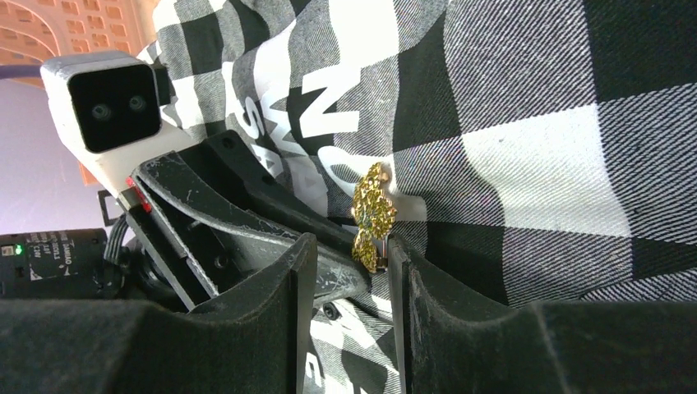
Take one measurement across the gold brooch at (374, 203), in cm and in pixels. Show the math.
Real span: about 4.6 cm
Opposite edges: (365, 266), (381, 163)
Span in the image = sqrt((381 - 365)^2 + (266 - 163)^2) = 104 px
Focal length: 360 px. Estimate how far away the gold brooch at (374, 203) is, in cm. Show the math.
Distance = focal length * real span / span in the image = 360 * 4.6 / 104 = 15.9 cm
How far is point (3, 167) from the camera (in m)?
0.623
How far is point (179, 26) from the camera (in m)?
0.274
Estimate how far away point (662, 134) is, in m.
0.082
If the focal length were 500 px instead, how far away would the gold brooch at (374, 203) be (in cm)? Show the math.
Distance = focal length * real span / span in the image = 500 * 4.6 / 104 = 22.1 cm
